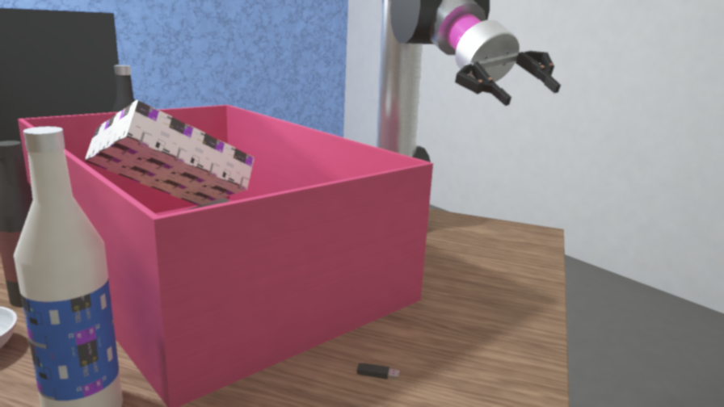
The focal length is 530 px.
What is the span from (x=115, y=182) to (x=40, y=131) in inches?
24.35

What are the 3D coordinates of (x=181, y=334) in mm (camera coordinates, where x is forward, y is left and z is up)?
(556, 189, -137)

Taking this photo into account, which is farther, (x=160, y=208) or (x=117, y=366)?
(x=160, y=208)

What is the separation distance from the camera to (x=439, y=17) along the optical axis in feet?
2.518

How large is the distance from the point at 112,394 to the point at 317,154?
52.0 cm

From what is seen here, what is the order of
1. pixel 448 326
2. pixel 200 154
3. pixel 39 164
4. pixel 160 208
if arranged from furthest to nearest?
pixel 160 208, pixel 200 154, pixel 448 326, pixel 39 164

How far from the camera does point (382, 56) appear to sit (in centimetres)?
101.6

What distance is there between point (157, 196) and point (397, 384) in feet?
2.350

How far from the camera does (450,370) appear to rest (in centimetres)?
66.3

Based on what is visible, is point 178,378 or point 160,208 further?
point 160,208

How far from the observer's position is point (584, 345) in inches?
94.92

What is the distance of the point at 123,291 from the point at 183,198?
0.351 metres

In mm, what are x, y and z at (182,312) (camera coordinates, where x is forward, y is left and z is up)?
(550, 186, -113)

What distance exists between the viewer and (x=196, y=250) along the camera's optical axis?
542 millimetres

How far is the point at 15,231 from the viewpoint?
71.9 centimetres

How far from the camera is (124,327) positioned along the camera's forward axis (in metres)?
0.648

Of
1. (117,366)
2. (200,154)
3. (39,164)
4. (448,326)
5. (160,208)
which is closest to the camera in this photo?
(39,164)

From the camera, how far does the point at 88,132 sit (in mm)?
995

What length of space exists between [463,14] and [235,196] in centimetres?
67.5

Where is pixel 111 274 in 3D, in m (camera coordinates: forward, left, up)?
(0.651, 0.307, -0.088)

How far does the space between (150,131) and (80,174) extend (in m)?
0.131

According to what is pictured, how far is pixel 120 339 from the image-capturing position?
2.206 feet
